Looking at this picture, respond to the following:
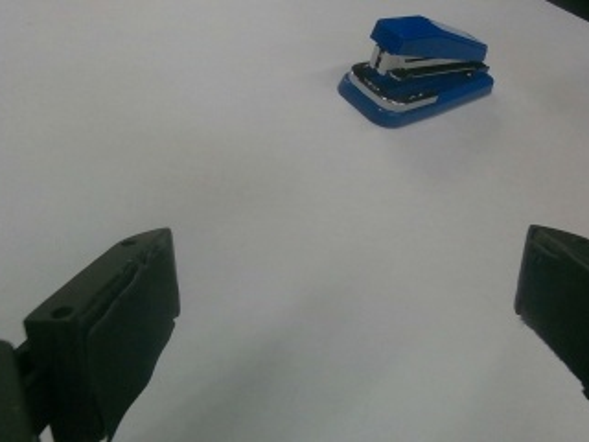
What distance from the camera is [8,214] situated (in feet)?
0.551

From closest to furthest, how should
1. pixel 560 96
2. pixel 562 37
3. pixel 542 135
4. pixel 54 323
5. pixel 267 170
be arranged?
pixel 54 323 < pixel 267 170 < pixel 542 135 < pixel 560 96 < pixel 562 37

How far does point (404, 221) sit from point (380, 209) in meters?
0.014

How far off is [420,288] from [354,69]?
0.165 metres

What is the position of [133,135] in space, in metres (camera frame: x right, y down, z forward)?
(-0.085, -0.046, 0.213)

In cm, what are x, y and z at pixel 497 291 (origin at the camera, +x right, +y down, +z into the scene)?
(9.8, 3.4, 18.8)

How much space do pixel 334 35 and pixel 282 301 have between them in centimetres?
26.3

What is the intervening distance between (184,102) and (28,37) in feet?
0.370

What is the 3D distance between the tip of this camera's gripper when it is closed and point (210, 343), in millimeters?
69

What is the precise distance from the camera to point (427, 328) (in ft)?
0.552

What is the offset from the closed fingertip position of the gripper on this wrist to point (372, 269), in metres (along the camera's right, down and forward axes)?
(0.022, 0.016, 0.071)

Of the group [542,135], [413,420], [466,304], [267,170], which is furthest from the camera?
[542,135]

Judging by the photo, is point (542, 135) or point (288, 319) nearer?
point (288, 319)

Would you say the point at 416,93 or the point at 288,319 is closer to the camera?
the point at 288,319

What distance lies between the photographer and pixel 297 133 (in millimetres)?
241

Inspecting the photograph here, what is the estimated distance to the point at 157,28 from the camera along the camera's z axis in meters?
0.291

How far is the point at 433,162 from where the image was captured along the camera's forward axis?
0.810 feet

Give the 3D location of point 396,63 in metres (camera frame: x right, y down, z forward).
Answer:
(0.067, -0.103, 0.258)

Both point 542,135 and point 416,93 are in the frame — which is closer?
point 416,93

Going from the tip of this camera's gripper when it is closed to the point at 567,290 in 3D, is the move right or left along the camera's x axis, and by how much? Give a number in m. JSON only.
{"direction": "right", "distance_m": 0.039}

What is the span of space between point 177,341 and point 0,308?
63 millimetres

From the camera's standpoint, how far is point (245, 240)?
18.2cm

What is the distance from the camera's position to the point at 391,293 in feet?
0.579

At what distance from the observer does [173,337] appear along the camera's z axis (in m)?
0.147

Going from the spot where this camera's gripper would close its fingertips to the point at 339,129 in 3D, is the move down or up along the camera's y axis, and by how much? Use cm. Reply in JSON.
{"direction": "up", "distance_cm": 6.4}

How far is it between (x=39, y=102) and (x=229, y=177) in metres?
0.113

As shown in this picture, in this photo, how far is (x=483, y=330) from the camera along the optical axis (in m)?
0.173
